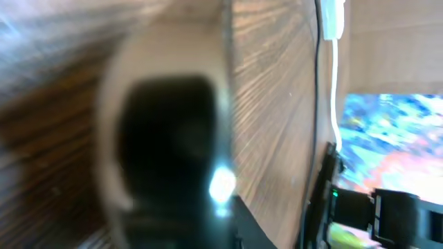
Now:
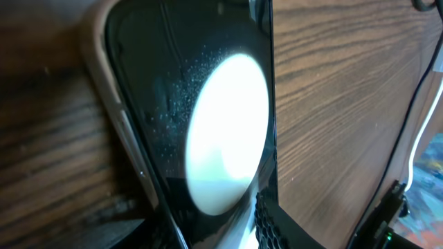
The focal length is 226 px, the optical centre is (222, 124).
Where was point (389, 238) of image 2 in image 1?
[335, 194]
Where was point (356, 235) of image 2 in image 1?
[309, 202]
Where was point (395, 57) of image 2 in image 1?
[285, 28]
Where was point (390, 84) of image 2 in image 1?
[290, 53]
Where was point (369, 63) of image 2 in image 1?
[261, 35]
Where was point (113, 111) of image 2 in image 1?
moved
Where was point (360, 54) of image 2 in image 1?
[247, 26]
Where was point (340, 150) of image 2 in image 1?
[261, 123]
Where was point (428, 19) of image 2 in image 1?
out of view
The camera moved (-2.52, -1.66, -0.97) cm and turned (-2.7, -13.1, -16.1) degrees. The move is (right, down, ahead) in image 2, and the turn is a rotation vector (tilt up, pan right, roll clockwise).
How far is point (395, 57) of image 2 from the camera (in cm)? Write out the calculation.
Same point in image 1: (285, 28)
Lens distortion: small
Without the rotation = (285, 28) rotated by (2.7, 13.1, 16.1) degrees = (378, 36)
Disparity in y = 36 - 57 = -21 px
Pixels from centre = 36 - 124 = -88 px
Depth = (focal length * move down - pixels from centre * move ahead) / disparity = (226 * (-1.66) - (-88) * (-0.97)) / (-21) = (-375.16 - 85.36) / (-21) = -460.52 / (-21) = 21.9 cm
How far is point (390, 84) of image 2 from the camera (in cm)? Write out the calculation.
Same point in image 1: (290, 53)
Lens distortion: small
Without the rotation = (290, 53) rotated by (2.7, 13.1, 16.1) degrees = (375, 65)
Disparity in y = 65 - 84 = -19 px
Pixels from centre = 65 - 124 = -59 px
Depth = (focal length * move down - pixels from centre * move ahead) / disparity = (226 * (-1.66) - (-59) * (-0.97)) / (-19) = (-375.16 - 57.23) / (-19) = -432.39 / (-19) = 22.8 cm
